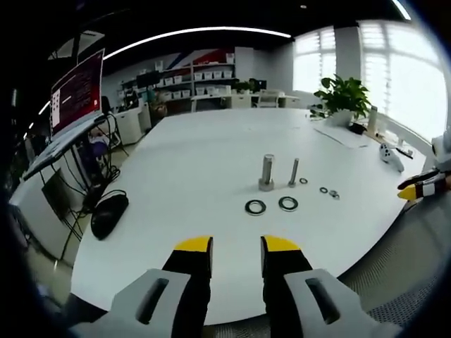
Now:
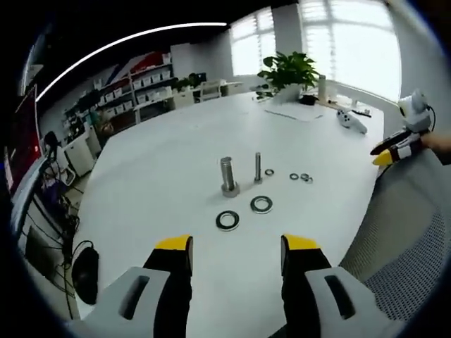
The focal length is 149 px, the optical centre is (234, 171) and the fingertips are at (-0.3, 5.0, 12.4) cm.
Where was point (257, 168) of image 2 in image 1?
[293, 172]
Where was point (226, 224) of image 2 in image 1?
[254, 210]
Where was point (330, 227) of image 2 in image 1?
[342, 242]
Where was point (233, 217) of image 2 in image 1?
[261, 206]
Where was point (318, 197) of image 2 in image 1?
[340, 213]
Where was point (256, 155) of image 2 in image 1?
[295, 160]
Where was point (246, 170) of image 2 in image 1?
[283, 173]
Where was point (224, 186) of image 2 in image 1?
[261, 179]
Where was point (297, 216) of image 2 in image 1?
[316, 222]
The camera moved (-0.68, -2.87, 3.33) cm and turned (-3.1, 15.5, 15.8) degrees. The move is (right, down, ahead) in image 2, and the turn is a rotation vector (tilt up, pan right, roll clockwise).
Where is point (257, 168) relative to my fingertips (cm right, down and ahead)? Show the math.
Match in image 1: (293, 172)
Lens distortion: small
With the camera's turn undone = (293, 172) rotated by (3.1, -15.5, -15.8) degrees = (248, 154)
Disparity in y = 154 - 168 = -14 px
Pixels from centre = 154 - 171 = -17 px
Depth = (focal length · move down - pixels from centre · move ahead) / disparity = (149 · (-2.87) - (-17) · 3.33) / (-14) = (-427.63 - (-56.61)) / (-14) = -371.02 / (-14) = 26.5 cm
Right of the camera = (x - centre x) · depth / focal length = (257 - 234) · 26.5 / 149 = 4.1 cm
Down from the camera = (y - centre y) · depth / focal length = (168 - 171) · 26.5 / 149 = -0.5 cm
From the fingertips = (right, down, depth) - fingertips = (4.1, -0.5, 26.5) - (-0.3, 5.0, 12.4) = (4.4, -5.5, 14.1) cm
Is that point where the fingertips would close? no
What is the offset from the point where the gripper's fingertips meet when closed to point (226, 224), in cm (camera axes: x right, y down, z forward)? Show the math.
Match in image 1: (254, 210)
Lens distortion: small
With the camera's turn undone = (254, 210) rotated by (3.1, -15.5, -15.8) degrees = (223, 200)
Disparity in y = 200 - 224 = -24 px
Pixels from centre = 200 - 171 = 29 px
Depth = (focal length · move down - pixels from centre · move ahead) / disparity = (149 · (-2.87) - 29 · 3.33) / (-24) = (-427.63 - 96.57) / (-24) = -524.2 / (-24) = 21.8 cm
Right of the camera ≈ -1.2 cm
Down from the camera ≈ 8.1 cm
From the fingertips = (right, down, depth) - fingertips = (-1.2, 8.1, 21.8) - (-0.3, 5.0, 12.4) = (-0.9, 3.1, 9.4) cm
Is that point where the fingertips would close? no
